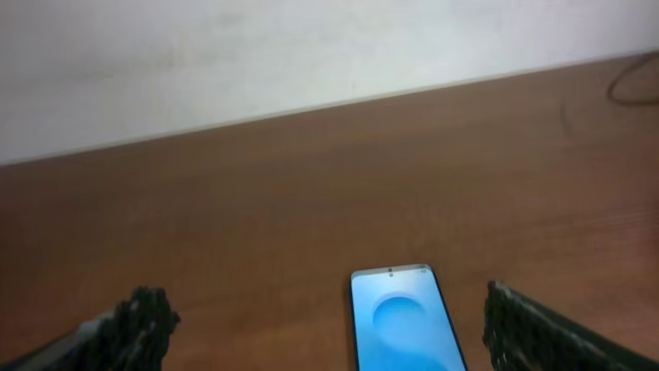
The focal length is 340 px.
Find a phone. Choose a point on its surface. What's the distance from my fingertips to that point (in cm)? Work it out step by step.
Where the fingertips would meet: at (326, 304), depth ~ 9.5 cm
Phone: at (406, 340), depth ~ 24.9 cm
Ahead = object depth - fingertip depth = 24.9 - 9.5 = 15.4 cm
Right of the fingertips ~ 5.8 cm
Down from the fingertips ~ 8.2 cm
Distance = sqrt(ahead**2 + right**2 + down**2) = sqrt(15.4**2 + 5.8**2 + 8.2**2) = 18.4 cm
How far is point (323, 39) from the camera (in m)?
0.55
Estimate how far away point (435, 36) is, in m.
0.57
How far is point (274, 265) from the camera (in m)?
0.33
